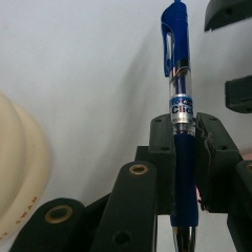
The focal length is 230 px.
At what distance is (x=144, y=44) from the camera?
204 mm

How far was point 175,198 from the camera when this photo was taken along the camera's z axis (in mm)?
82

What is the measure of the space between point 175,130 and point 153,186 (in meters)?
0.03

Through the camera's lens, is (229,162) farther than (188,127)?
No

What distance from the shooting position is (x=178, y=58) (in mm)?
103

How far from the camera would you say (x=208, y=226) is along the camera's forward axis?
155 mm

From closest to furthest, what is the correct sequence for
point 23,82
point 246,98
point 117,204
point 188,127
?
point 117,204 → point 188,127 → point 246,98 → point 23,82

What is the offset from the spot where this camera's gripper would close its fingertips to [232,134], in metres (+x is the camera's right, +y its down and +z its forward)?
(0.059, -0.001, 0.063)

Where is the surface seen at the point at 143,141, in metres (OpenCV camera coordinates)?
(0.014, 0.012, 0.177)

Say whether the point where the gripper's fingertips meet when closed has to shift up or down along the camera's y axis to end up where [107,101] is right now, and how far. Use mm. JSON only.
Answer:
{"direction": "up", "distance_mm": 28}

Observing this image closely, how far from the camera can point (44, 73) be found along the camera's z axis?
0.658 feet

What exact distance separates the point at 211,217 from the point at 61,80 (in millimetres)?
159

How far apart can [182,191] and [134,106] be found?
0.11 m

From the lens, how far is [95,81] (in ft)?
0.64

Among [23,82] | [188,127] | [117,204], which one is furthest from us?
[23,82]

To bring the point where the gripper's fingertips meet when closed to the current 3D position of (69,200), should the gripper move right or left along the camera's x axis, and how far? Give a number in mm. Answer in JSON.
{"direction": "left", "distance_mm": 42}

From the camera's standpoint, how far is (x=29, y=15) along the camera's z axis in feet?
0.72

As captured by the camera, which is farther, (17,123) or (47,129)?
(47,129)

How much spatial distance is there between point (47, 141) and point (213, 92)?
0.453 ft

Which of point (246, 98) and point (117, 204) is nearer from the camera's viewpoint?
point (117, 204)

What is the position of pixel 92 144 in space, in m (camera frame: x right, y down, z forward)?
(-0.024, 0.014, 0.179)

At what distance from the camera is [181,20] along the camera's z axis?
0.12 metres

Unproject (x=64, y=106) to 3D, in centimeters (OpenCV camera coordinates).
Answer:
(-4.8, -1.5, 19.0)

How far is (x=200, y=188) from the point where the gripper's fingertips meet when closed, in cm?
3.6

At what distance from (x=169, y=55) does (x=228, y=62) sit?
0.11 metres

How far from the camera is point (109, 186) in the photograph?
0.553 ft

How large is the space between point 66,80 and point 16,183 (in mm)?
97
